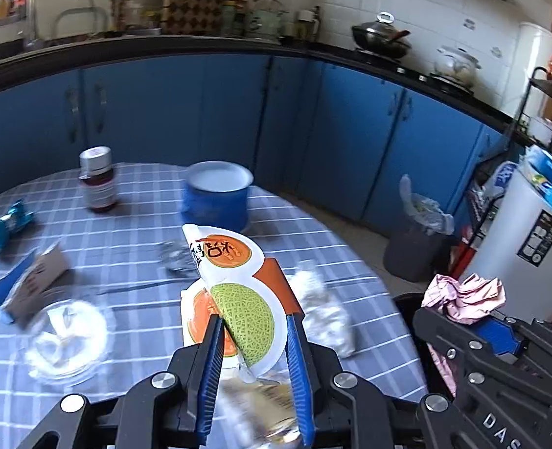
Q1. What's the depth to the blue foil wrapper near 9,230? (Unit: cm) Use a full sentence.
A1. The blue foil wrapper near 9,230 has a depth from the camera of 23 cm.

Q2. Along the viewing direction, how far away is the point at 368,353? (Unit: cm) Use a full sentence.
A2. The point at 368,353 appears at a camera distance of 23 cm.

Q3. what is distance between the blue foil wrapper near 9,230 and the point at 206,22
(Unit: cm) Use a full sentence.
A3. Taking depth into account, the blue foil wrapper near 9,230 and the point at 206,22 are 124 cm apart.

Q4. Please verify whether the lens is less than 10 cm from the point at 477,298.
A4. nope

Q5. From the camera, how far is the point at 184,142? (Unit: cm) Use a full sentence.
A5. Measured from the camera, the point at 184,142 is 80 cm away.

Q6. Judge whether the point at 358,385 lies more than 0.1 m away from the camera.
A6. nope

